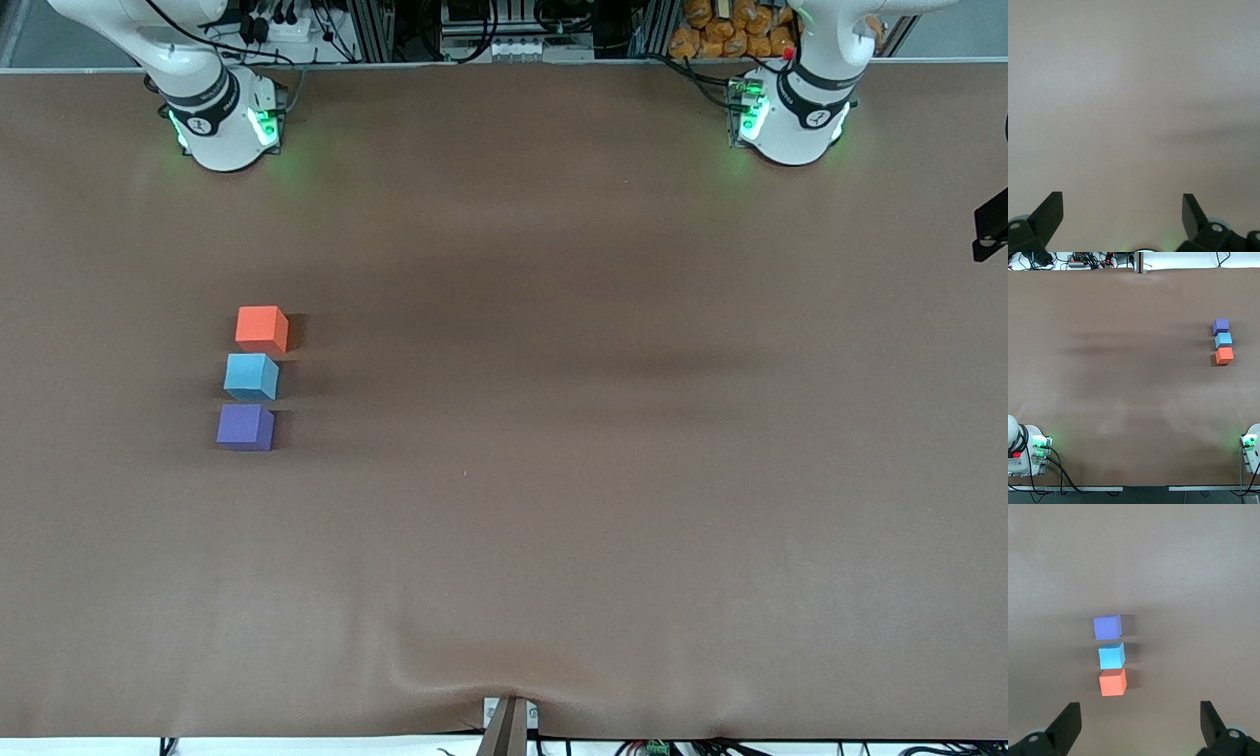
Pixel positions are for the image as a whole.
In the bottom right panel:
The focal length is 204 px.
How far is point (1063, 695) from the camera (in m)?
0.66
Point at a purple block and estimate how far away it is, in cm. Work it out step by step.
Position in the image: (1108, 627)
Edge pixels: (1106, 616), (1109, 639)
Size in pixels = sqrt((1109 - 1106)^2 + (639 - 616)^2) = 23 px
Actual size ≈ 6.4 cm
Depth = focal length * actual size / size in pixels = 204 * 6.4 / 23 = 56.8 cm
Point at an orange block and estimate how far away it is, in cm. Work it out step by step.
Position in the image: (1113, 682)
Edge pixels: (1100, 684), (1126, 681)
Size in pixels = sqrt((1126 - 1100)^2 + (684 - 681)^2) = 26 px
Actual size ≈ 7.6 cm
Depth = focal length * actual size / size in pixels = 204 * 7.6 / 26 = 59.6 cm
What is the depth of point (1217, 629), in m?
0.59
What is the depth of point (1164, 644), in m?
0.61
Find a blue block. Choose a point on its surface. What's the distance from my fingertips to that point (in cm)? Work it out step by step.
Where the fingertips would meet: at (1140, 704), depth ≈ 16.4 cm
Blue block: at (1112, 656), depth ≈ 55.7 cm
Ahead = object depth - fingertip depth = 55.7 - 16.4 = 39.3 cm
Right of the fingertips ≈ -10.4 cm
Down from the fingertips ≈ 1.1 cm
Distance = sqrt(ahead^2 + right^2 + down^2) = sqrt(39.3^2 + (-10.4)^2 + 1.1^2) = 40.7 cm
